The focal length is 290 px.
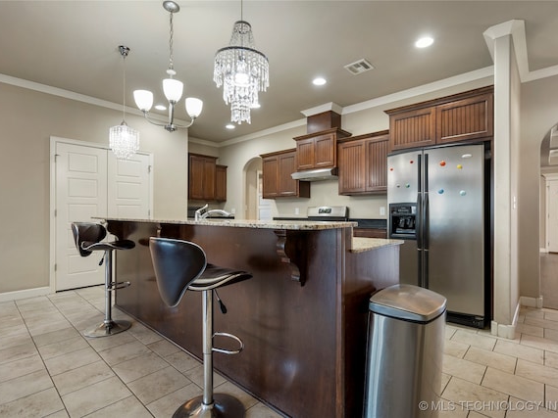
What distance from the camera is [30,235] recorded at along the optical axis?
13.0 ft

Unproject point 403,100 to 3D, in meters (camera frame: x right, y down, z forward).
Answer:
(1.81, -1.57, 4.13)

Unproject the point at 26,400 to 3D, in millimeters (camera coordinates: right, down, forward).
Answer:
(-1529, 1168, 1778)

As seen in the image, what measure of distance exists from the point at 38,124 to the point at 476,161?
216 inches

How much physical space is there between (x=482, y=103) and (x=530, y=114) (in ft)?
3.77

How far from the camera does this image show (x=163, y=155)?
5285mm

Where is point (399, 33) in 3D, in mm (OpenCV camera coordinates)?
(1165, -1692, 2749)

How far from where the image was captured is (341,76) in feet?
12.0

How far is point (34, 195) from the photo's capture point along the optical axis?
4002 mm

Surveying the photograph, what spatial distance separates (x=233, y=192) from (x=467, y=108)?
491 centimetres

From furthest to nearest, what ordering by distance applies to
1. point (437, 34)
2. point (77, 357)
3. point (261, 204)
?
point (261, 204), point (437, 34), point (77, 357)

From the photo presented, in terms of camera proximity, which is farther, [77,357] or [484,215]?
[484,215]

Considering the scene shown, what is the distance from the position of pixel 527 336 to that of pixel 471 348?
72 centimetres

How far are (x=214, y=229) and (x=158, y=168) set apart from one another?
142 inches

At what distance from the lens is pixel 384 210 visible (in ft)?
14.2

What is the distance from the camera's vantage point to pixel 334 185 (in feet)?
16.3

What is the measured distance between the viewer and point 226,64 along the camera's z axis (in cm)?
215

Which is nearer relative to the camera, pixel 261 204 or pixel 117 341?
pixel 117 341

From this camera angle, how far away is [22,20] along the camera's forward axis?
268 centimetres

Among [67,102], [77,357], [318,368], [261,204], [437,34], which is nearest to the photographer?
[318,368]

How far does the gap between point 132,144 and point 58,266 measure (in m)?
2.16

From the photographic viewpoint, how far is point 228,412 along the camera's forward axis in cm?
161

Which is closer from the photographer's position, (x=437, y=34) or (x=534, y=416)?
(x=534, y=416)
